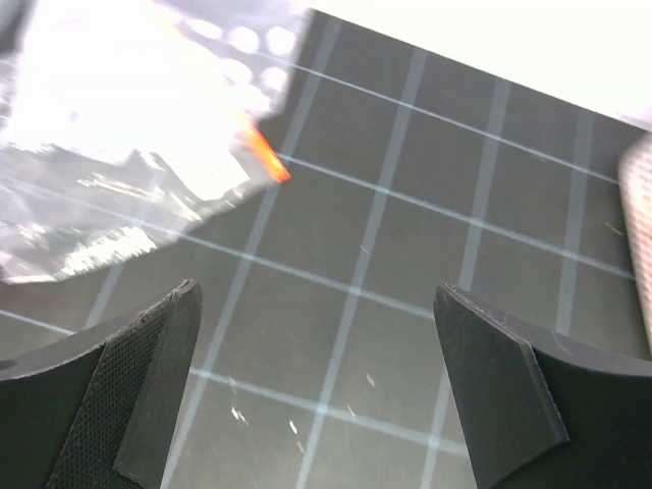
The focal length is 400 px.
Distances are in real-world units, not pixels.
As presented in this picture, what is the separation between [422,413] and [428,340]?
0.064 metres

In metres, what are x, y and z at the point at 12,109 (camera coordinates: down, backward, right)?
(-0.118, -0.340, -0.270)

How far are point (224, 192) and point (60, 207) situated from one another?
5.19 inches

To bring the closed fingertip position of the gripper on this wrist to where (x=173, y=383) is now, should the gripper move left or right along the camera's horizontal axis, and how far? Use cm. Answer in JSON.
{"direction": "left", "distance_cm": 4.3}

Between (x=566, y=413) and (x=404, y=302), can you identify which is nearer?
(x=566, y=413)

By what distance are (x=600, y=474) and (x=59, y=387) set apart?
3.68 inches

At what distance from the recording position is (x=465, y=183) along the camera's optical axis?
42.2 centimetres

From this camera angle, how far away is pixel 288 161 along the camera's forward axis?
398 millimetres

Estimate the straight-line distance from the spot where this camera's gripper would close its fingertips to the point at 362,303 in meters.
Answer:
0.227

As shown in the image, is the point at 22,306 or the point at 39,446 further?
the point at 22,306

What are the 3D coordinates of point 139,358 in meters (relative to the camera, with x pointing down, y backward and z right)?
(0.028, -0.098, -0.047)

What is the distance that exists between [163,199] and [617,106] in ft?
1.726

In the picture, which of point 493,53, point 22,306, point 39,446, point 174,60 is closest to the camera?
point 39,446

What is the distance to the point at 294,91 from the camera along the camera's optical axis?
420mm

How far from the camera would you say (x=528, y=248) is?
1.355ft

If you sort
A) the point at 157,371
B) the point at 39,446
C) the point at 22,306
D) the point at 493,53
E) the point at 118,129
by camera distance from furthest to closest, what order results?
the point at 493,53, the point at 118,129, the point at 22,306, the point at 157,371, the point at 39,446

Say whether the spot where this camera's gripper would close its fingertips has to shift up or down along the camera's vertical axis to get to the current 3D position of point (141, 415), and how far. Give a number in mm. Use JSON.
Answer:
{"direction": "down", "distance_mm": 24}

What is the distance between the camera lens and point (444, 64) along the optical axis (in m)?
0.461

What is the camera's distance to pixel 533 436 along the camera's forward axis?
0.081 m

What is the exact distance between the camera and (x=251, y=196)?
381mm

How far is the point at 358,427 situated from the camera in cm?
34.2

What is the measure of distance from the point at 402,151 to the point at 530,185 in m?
0.147

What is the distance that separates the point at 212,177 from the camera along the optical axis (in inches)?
14.41

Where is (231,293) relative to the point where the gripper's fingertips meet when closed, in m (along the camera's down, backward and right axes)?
(0.024, -0.206, -0.081)

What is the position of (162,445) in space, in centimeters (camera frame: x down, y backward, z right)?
(5.6, -11.2, -4.6)

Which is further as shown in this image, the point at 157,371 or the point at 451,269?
the point at 451,269

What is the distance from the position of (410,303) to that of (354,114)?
205 mm
